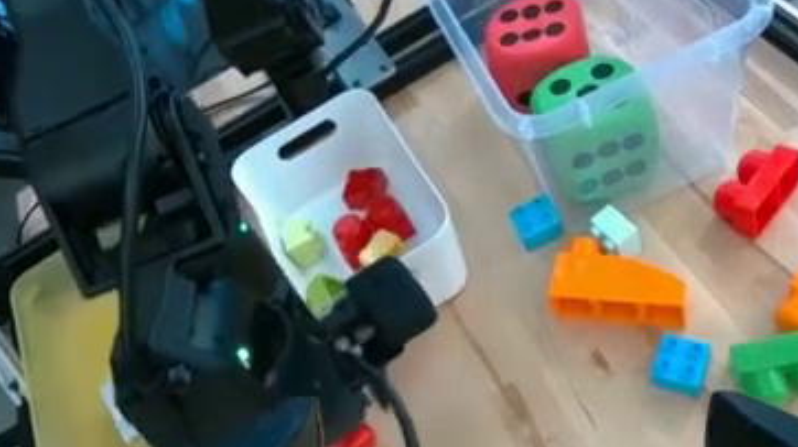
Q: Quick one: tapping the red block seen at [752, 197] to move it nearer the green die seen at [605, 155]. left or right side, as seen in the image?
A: right
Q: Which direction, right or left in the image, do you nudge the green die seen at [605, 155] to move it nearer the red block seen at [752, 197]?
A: right
